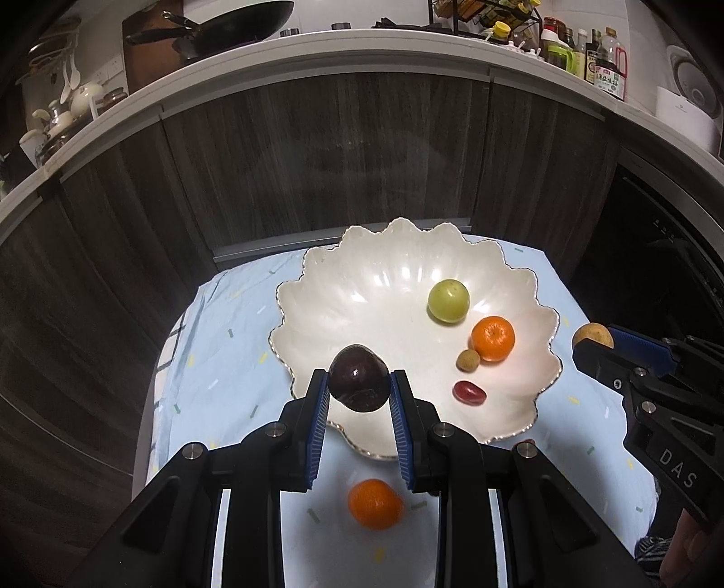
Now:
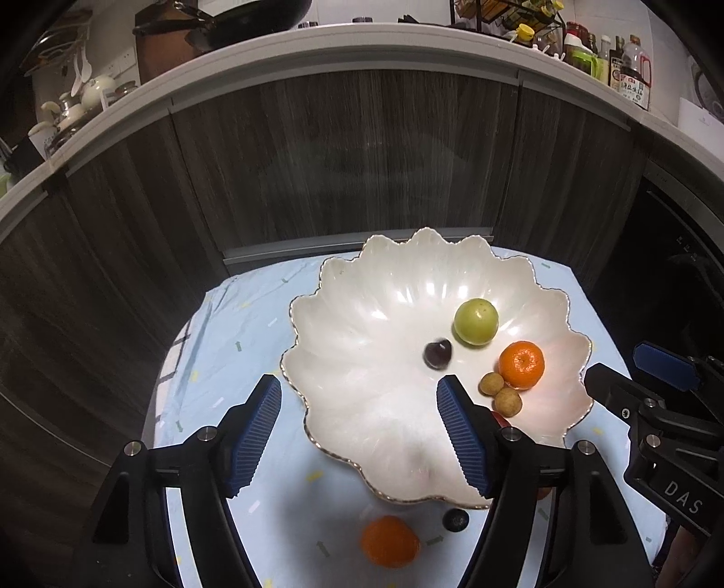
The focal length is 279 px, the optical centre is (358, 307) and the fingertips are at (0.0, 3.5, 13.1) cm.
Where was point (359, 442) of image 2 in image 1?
[342, 406]
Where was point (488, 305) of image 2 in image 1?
[458, 284]
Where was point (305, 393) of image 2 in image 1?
[292, 365]
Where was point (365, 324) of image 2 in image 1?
[346, 307]
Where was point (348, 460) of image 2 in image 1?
[331, 422]
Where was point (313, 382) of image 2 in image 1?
[299, 356]
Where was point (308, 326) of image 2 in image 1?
[294, 305]
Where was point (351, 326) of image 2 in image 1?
[333, 308]
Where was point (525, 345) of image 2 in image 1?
[495, 319]
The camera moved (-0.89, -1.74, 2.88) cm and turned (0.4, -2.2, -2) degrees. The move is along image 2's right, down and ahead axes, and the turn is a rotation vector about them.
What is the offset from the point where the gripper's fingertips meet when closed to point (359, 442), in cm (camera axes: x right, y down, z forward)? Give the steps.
In image 1: (342, 406)
Lens distortion: too large to triangulate
Estimated depth ~ 19.9 cm
Right of the camera ~ 0.1 cm
Down from the camera ~ 10.5 cm
From the fingertips = (right, down, depth) - fingertips = (0.1, 10.5, 19.9) - (0.0, 3.5, 13.1) = (0.1, 7.0, 6.8) cm
Is that point where the fingertips would close? no
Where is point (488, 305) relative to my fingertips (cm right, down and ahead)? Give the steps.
In image 1: (458, 284)
Lens distortion: too large to triangulate
Estimated depth ~ 25.7 cm
Right of the camera ~ 13.0 cm
Down from the camera ~ -0.2 cm
From the fingertips = (right, down, depth) - fingertips = (13.0, -0.2, 25.7) - (0.0, 3.5, 13.1) = (13.0, -3.7, 12.6) cm
Is that point where the fingertips would close? no
